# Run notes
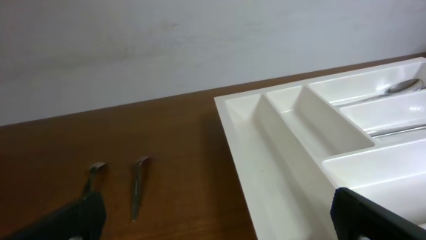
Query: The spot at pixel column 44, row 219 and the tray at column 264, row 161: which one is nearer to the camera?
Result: The spot at pixel column 44, row 219.
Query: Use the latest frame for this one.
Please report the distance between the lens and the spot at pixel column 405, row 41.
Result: 60 cm.
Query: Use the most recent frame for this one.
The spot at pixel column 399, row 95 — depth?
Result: 36 cm.
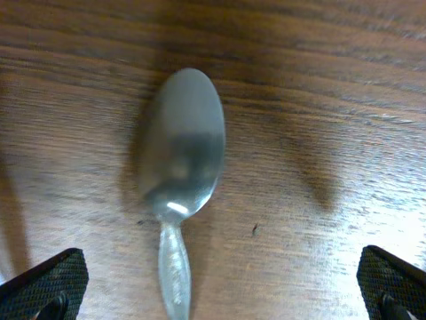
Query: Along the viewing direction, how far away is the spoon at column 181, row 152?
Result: 9 cm.
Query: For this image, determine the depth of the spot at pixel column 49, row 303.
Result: 8 cm.
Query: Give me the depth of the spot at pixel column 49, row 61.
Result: 9 cm.
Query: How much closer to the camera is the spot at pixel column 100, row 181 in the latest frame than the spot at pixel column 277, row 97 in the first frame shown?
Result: 35 cm.
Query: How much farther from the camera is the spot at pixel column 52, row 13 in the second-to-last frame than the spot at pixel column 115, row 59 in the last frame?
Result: 42 cm.
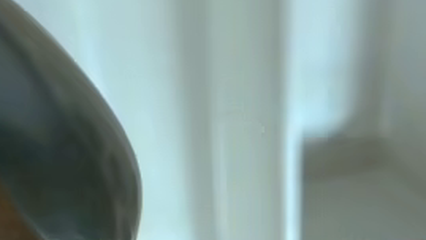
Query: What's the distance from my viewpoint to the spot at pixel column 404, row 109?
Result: 24 cm.
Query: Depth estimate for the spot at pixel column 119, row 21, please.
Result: 21 cm.
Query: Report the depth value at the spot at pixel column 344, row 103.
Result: 25 cm.
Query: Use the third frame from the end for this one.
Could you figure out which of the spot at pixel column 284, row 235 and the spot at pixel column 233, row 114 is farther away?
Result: The spot at pixel column 233, row 114.
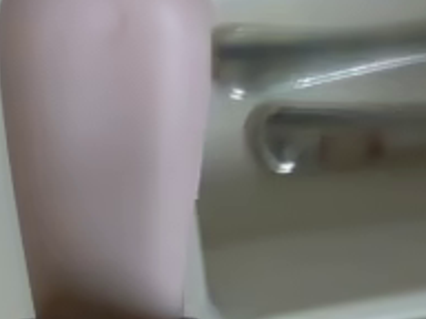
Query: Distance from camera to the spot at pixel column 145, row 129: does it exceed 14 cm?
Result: No.
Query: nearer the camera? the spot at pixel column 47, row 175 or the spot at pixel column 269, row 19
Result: The spot at pixel column 47, row 175.
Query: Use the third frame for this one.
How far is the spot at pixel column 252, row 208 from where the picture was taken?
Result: 23 cm.
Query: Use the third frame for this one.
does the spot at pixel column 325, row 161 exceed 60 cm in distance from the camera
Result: No.
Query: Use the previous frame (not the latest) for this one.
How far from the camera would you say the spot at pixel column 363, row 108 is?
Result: 25 cm.
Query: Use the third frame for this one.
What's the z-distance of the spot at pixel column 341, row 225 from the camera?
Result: 24 cm.
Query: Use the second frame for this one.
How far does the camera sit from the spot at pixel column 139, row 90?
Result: 9 cm.
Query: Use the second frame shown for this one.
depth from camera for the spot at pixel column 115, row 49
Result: 8 cm.
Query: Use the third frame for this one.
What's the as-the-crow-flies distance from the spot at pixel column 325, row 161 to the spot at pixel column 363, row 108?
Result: 3 cm.
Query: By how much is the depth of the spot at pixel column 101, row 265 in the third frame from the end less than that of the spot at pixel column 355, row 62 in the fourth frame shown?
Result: 10 cm.
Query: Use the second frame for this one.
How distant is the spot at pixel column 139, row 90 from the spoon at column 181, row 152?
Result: 2 cm.
